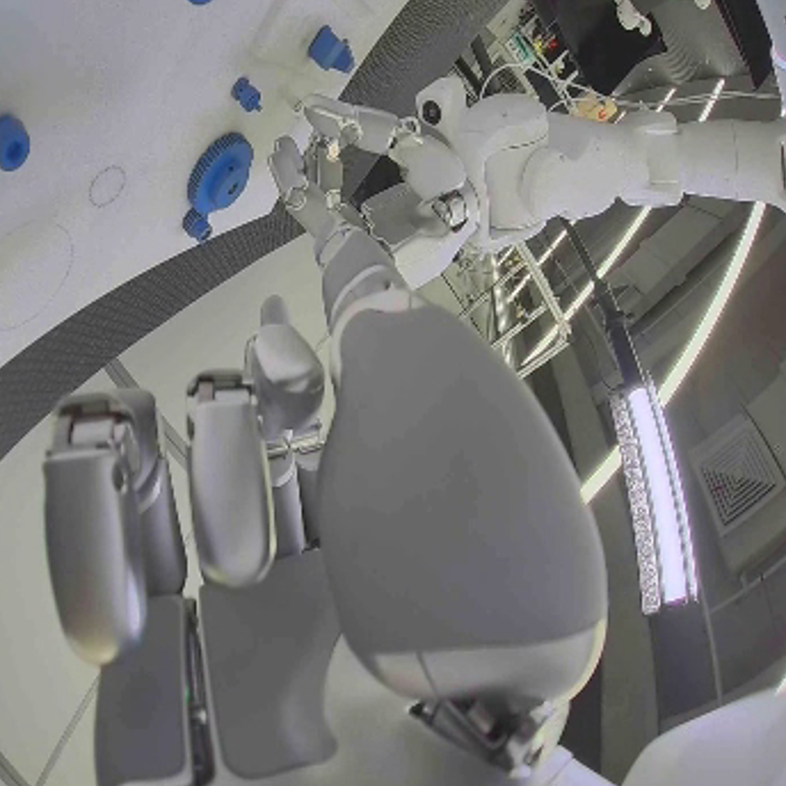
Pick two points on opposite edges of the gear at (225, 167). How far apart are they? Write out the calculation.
Real size ≈ 6.0 cm
Edge pixels: (197, 211), (245, 138)
Size in the image = √((245 − 197)² + (211 − 138)²) = 87 px
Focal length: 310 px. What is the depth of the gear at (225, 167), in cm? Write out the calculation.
Depth = focal length × real size ÷ size in the image = 310 × 6.0 ÷ 87 = 21.4 cm
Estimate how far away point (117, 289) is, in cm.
20.8
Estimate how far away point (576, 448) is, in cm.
194.5
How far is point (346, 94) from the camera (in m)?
0.311
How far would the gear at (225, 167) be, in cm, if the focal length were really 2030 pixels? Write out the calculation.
Depth = focal length × real size ÷ size in the image = 2030 × 6.0 ÷ 87 = 140.0 cm
